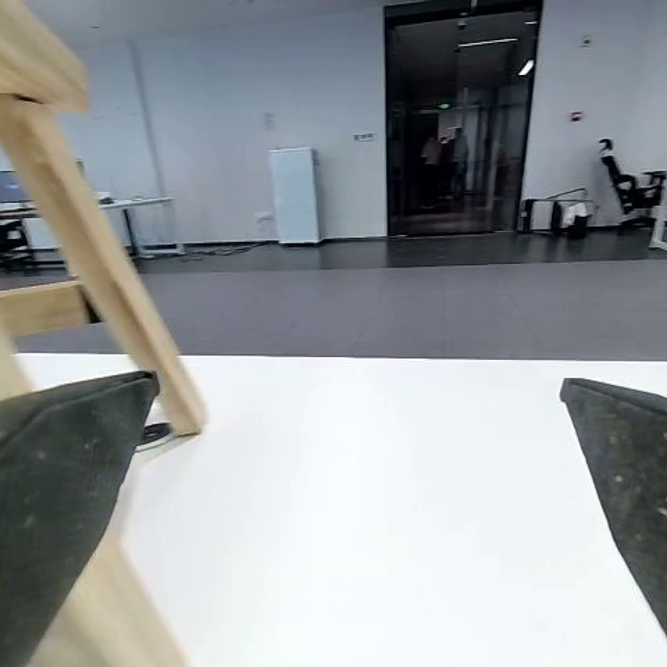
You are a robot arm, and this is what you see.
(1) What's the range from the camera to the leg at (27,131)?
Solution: Around 19.5cm.
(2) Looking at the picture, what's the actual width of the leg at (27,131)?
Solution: Around 3.0cm.
